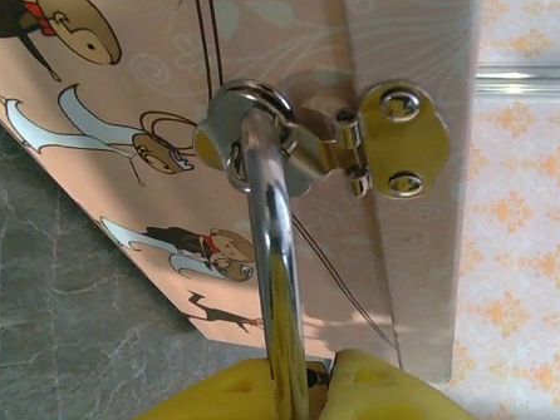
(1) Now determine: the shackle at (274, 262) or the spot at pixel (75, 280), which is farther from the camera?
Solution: The spot at pixel (75, 280).
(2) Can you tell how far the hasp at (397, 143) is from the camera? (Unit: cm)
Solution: 6.9 cm.
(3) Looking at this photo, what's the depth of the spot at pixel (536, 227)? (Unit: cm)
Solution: 65.5 cm.
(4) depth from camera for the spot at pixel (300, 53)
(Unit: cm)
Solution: 6.2 cm.
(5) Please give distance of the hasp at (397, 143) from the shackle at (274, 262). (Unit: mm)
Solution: 26 mm.
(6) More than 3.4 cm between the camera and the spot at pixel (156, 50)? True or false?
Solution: True.
